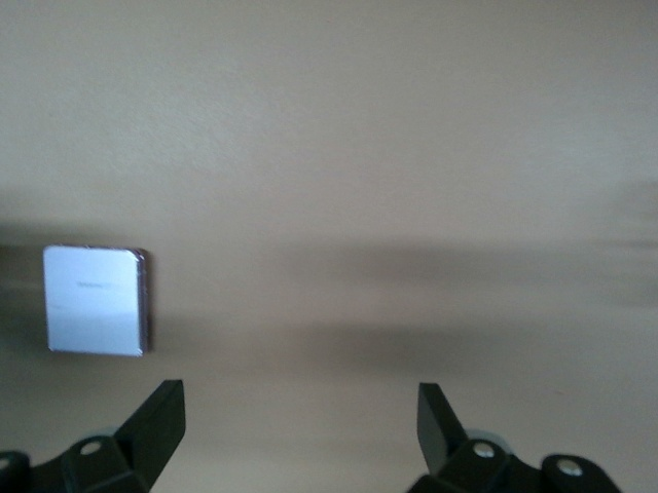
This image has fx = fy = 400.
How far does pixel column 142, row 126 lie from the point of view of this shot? About 30.5 centimetres
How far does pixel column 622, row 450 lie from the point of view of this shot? About 34.6 centimetres
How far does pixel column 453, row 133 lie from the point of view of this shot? About 30.8 centimetres
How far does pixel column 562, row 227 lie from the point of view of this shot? About 31.8 centimetres
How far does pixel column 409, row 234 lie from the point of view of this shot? About 31.9 centimetres
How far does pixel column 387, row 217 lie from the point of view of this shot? About 31.7 centimetres
